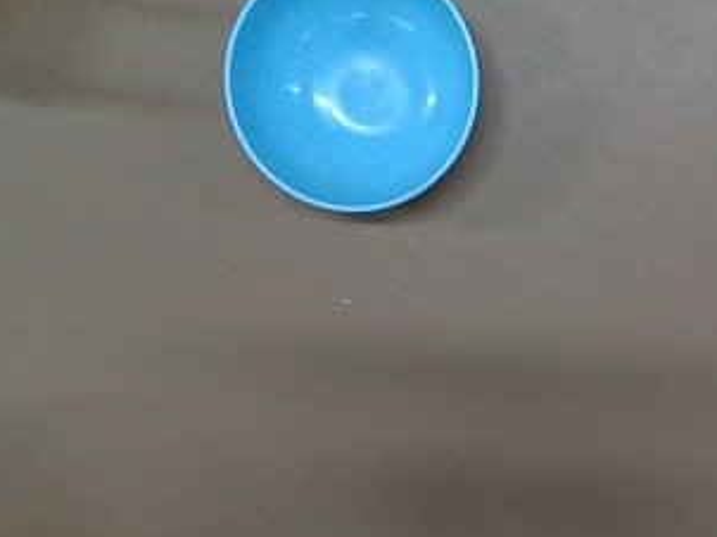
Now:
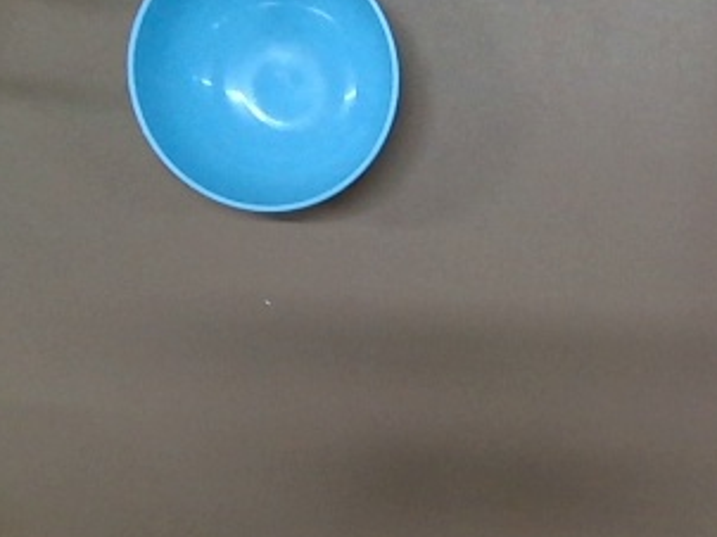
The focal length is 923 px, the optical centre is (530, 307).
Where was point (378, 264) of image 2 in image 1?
[454, 265]
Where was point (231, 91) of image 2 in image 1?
[318, 98]
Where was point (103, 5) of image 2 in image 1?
[200, 18]
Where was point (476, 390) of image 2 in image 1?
[546, 388]
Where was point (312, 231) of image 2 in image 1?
[392, 232]
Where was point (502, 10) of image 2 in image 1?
[576, 21]
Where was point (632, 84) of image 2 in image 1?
[702, 91]
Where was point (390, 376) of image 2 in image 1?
[464, 373]
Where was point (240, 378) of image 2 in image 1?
[321, 373]
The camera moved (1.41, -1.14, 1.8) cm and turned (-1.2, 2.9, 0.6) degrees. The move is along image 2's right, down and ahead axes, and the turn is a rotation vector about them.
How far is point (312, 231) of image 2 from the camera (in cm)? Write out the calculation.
In image 1: (392, 232)
Lens distortion: small
Without the rotation = (392, 232) rotated by (1.2, -2.9, -0.6) degrees = (343, 213)
Disparity in x = 343 - 312 = 31 px
Pixels from centre = 343 - 530 = -187 px
Depth = (focal length * move right - pixels from centre * move ahead) / disparity = (923 * 1.41 - (-187) * 1.8) / 31 = (1301.43 - (-336.6)) / 31 = 1638.03 / 31 = 52.8 cm
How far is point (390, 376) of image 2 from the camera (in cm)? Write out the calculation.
In image 1: (464, 373)
Lens distortion: small
Without the rotation = (464, 373) rotated by (1.2, -2.9, -0.6) degrees = (418, 355)
Disparity in x = 418 - 390 = 28 px
Pixels from centre = 418 - 530 = -112 px
Depth = (focal length * move right - pixels from centre * move ahead) / disparity = (923 * 1.41 - (-112) * 1.8) / 28 = (1301.43 - (-201.6)) / 28 = 1503.03 / 28 = 53.7 cm
